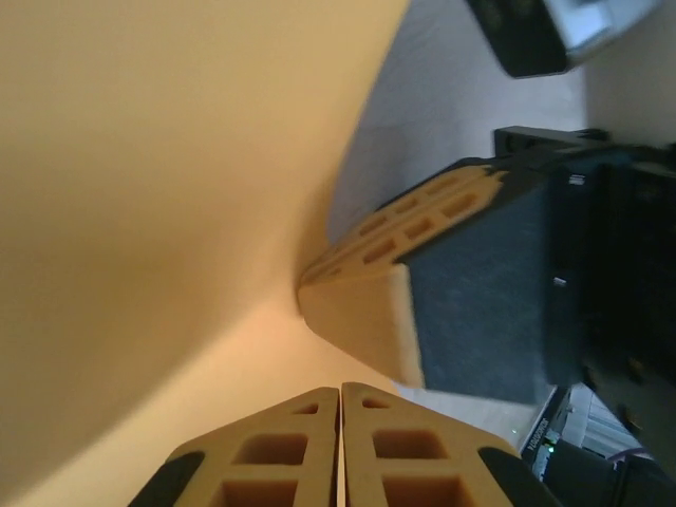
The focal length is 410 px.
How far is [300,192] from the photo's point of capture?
0.118 m

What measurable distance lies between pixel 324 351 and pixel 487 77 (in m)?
0.143

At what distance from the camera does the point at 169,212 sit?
0.090 meters

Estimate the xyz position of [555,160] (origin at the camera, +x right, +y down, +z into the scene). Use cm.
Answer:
(5.3, -2.2, 9.8)

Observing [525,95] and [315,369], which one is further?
[525,95]

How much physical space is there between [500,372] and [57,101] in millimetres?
114

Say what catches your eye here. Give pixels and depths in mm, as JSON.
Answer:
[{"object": "sheet", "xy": [157, 158], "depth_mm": 86}]

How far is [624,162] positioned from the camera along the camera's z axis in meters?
0.094

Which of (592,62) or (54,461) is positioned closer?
(54,461)

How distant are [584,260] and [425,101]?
3.31 inches

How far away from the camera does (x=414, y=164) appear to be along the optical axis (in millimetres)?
157

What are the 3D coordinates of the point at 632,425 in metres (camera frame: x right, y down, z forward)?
(0.071, 0.041, 0.097)

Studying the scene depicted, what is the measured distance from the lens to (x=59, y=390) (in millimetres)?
81

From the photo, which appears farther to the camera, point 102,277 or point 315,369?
point 315,369

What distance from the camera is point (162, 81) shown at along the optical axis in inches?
3.28

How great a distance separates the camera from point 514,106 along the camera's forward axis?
216mm

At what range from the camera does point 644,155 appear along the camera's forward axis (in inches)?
3.84
